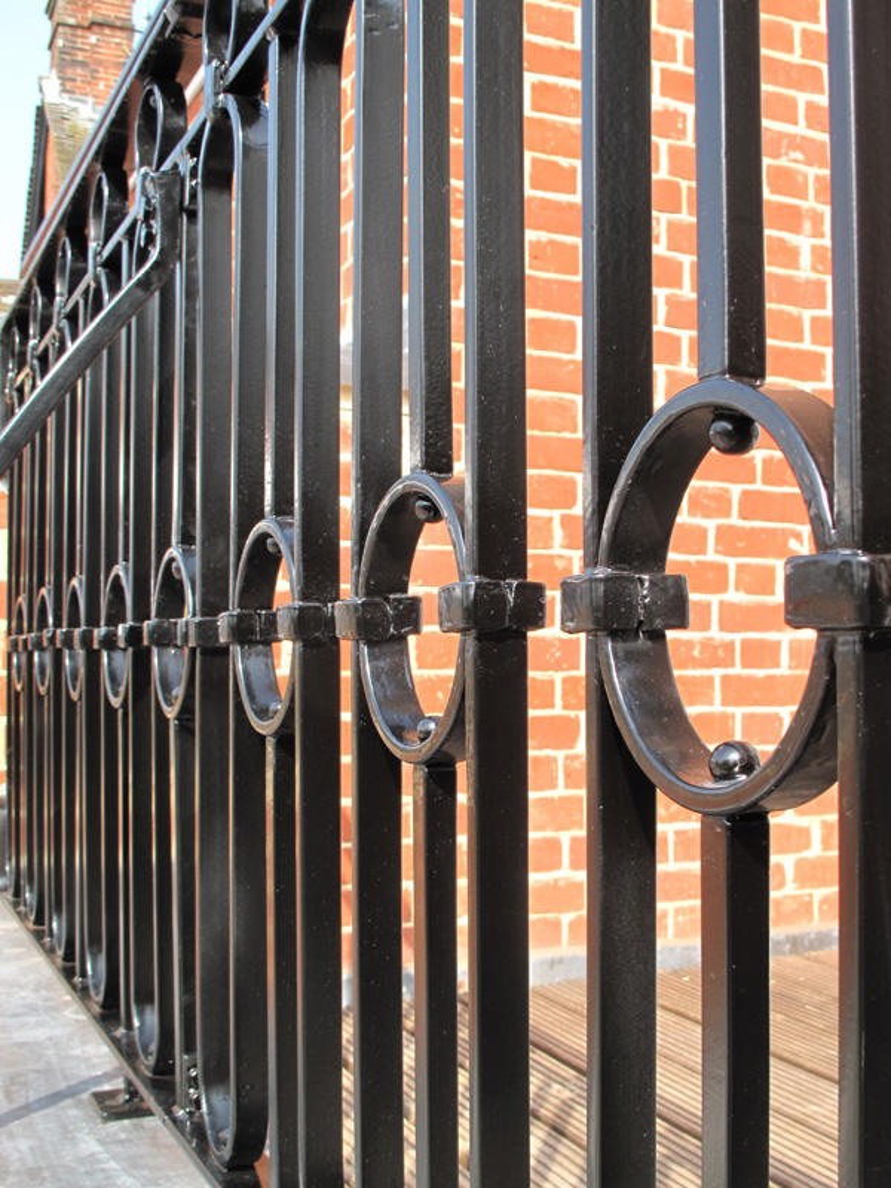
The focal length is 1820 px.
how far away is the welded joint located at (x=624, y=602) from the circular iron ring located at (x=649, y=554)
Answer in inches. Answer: 0.7 in
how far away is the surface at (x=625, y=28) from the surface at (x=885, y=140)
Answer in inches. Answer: 4.7 in
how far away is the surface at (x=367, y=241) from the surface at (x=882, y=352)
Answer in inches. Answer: 11.5 in
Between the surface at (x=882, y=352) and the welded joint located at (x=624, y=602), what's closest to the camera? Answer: the surface at (x=882, y=352)
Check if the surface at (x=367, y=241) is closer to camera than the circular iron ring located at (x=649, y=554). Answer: no
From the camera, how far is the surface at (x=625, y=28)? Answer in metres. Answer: 0.546 m
